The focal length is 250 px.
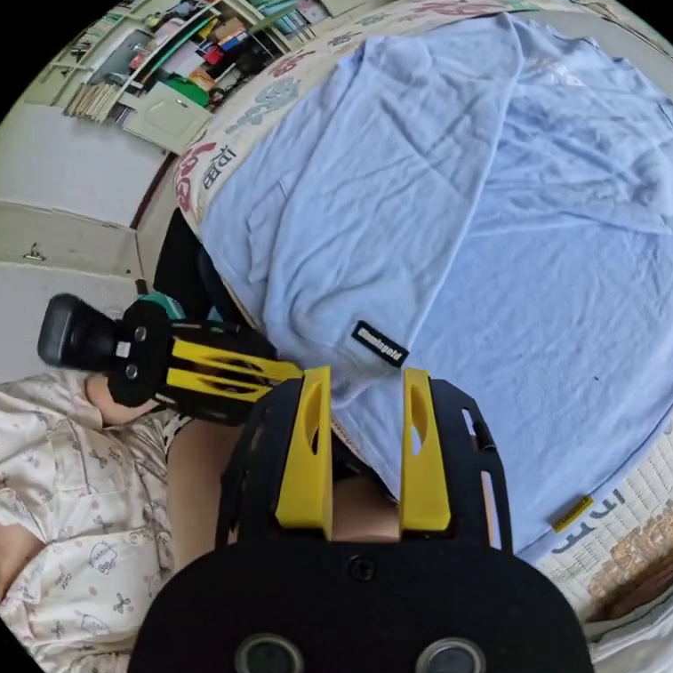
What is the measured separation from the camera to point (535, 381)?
260 millimetres

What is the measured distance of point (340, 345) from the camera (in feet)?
1.267

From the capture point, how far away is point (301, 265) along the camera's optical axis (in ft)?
1.379

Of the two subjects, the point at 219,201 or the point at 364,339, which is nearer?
the point at 364,339

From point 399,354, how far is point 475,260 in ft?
0.563

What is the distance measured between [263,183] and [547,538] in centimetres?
88.5

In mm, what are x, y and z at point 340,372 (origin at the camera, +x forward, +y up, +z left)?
(386, -56, -5)

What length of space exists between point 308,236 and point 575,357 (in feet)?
1.456

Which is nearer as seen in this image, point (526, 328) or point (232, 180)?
point (526, 328)

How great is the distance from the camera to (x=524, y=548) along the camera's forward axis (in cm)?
22.4

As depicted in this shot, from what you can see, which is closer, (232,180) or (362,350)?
(362,350)

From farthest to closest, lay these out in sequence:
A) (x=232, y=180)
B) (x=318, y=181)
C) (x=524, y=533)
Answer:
(x=232, y=180) > (x=318, y=181) > (x=524, y=533)

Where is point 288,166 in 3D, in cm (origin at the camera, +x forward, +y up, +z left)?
(50.0, 37.9, 11.2)

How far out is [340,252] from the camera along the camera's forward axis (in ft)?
1.297

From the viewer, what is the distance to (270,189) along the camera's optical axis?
511mm

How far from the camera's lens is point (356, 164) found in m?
0.407

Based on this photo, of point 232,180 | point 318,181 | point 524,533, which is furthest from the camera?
point 232,180

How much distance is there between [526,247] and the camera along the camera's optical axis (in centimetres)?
28.2

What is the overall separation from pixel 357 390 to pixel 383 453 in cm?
10.7

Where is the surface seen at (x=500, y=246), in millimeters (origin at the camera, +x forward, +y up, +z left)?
(298, 136, -224)

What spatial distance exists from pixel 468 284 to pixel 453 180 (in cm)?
16.6

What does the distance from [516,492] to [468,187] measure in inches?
17.57

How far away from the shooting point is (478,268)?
31.1 centimetres
